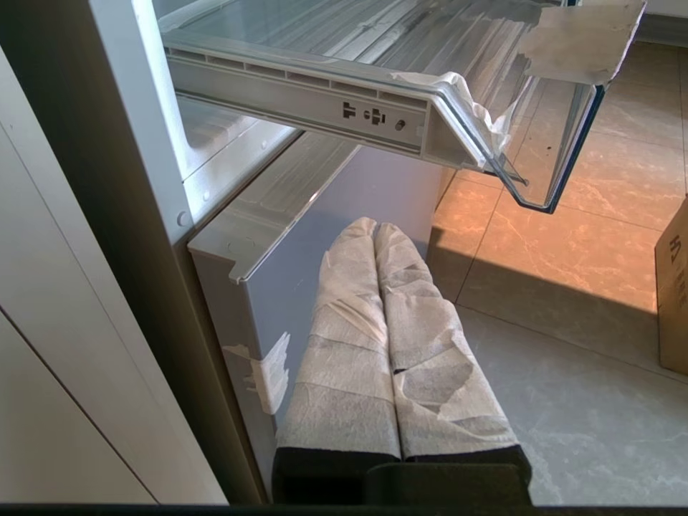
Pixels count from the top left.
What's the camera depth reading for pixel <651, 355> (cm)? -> About 120.7 cm
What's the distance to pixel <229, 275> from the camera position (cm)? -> About 31.3 cm
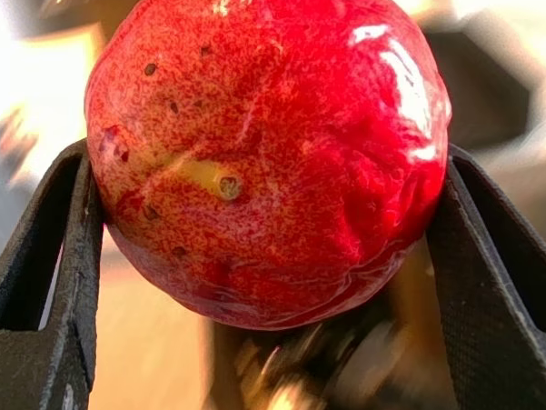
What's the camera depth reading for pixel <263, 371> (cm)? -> About 121.2 cm
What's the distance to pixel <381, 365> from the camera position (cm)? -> About 92.6 cm
